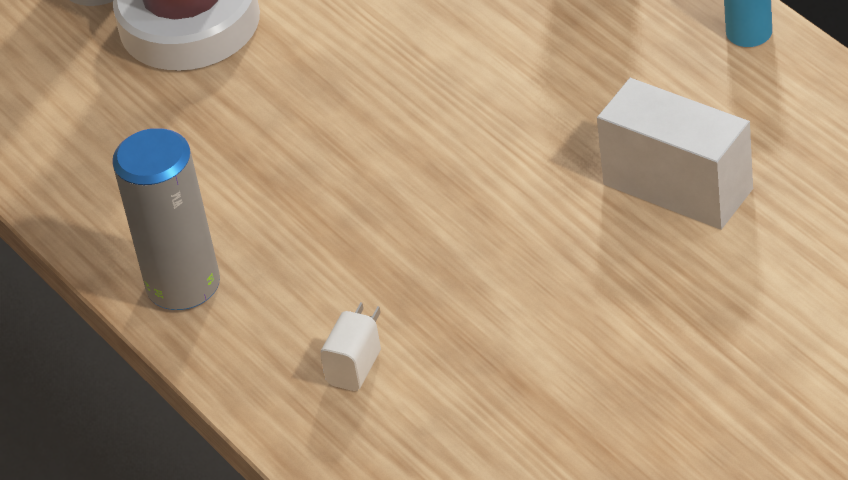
How far from the camera would you say the plug located at column 351, row 349 is? [feet]
Answer: 6.8 ft
How far from the camera would you say the can located at column 166, row 218 is? [feet]
Answer: 6.9 ft
How far from the camera would you say the box located at column 675, row 153 is? [feet]
Answer: 7.0 ft
How far from the camera would you say the spot at column 133, row 153 is? [feet]
Answer: 6.9 ft
How far from the camera would you say the spot at column 119, row 148 is? [feet]
Answer: 6.9 ft
How far from the camera would you say the spot at column 257, row 66 is? [feet]
Answer: 7.7 ft
Is the separation between the spot at column 198, row 11 and the camera under 13 ft?
Answer: yes
What is the depth value of the spot at column 584, row 358? [feet]
Answer: 6.9 ft
